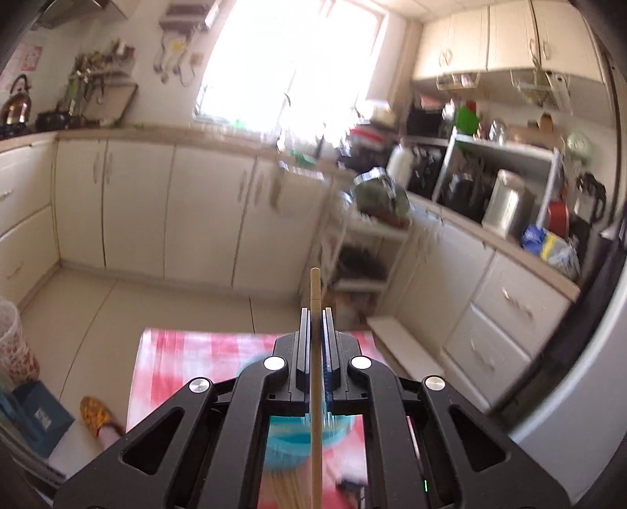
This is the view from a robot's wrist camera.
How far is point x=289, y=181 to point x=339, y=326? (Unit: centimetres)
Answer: roughly 70.4 centimetres
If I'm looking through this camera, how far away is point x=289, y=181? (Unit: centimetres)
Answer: roughly 92.5 centimetres
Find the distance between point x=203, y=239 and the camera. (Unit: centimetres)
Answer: roughly 105.0 centimetres
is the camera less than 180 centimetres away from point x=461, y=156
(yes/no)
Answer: yes
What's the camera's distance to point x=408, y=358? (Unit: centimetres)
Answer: roughly 78.9 centimetres
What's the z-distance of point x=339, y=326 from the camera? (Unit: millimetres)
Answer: roughly 1123 millimetres
